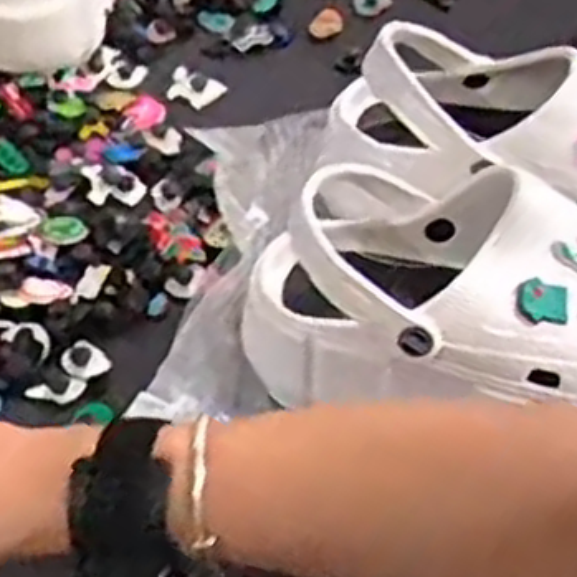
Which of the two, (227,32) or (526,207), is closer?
(526,207)

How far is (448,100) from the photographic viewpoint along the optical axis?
0.652m

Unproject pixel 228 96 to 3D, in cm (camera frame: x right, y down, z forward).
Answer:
(-3.9, -12.7, 74.2)

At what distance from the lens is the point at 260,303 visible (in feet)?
1.723

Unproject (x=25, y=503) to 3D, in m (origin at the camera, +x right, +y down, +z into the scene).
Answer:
(-0.095, 0.078, 0.398)

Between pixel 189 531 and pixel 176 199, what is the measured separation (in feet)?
0.995

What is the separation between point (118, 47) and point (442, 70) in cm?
24.0

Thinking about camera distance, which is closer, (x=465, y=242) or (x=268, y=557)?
(x=268, y=557)

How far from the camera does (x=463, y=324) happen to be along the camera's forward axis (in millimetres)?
495

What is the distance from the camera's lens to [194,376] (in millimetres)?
545

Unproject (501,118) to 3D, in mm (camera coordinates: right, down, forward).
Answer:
(128, -102, 653)

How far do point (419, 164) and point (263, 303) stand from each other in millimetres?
130

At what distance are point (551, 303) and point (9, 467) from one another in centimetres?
25.0

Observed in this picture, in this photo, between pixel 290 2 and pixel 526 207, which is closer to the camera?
pixel 526 207

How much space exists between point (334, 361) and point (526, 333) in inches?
3.54

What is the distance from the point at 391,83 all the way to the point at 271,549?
0.886ft

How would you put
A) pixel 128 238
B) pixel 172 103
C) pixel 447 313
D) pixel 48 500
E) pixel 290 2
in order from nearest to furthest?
pixel 48 500, pixel 447 313, pixel 128 238, pixel 172 103, pixel 290 2

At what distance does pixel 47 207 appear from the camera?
654 millimetres

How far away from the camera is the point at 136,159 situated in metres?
0.685

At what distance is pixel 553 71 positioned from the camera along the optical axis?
61.1 centimetres

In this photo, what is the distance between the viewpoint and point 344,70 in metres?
0.760

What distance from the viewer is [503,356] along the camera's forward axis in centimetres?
49.8

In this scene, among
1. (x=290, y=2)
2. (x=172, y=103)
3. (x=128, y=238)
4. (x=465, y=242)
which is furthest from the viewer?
(x=290, y=2)
